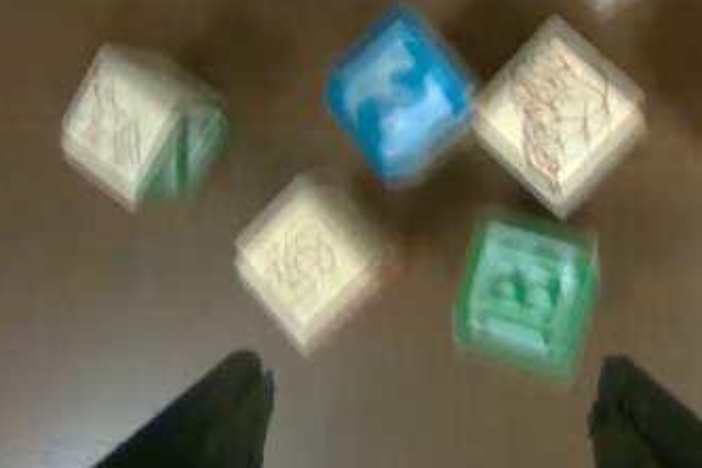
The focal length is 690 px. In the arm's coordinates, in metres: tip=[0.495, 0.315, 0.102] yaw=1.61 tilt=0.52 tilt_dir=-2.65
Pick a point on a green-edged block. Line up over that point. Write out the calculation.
Green-edged block: pixel (528, 289)
Where the gripper would land: (503, 290)
Offset right in the picture: about 0.006 m
Offset up in the picture: about 0.001 m
Picture right, in the arm's axes = (cos(yaw), sin(yaw)) = (cos(1.61), sin(1.61)) = (-0.039, 0.999)
Picture up, in the arm's axes = (-sin(yaw), cos(yaw)) = (-0.999, -0.039)
Move = offset right * picture right + offset up * picture up = 0.006 * (-0.039, 0.999) + 0.001 * (-0.999, -0.039) = (-0.001, 0.006) m
Goal = tip + move = (0.495, 0.315) + (-0.001, 0.006) = (0.494, 0.321) m
Length of the move = sqrt((-0.001)^2 + 0.006^2) = 0.006 m
Already lined up (within 0.02 m)? 0.006 < 0.02, so yes
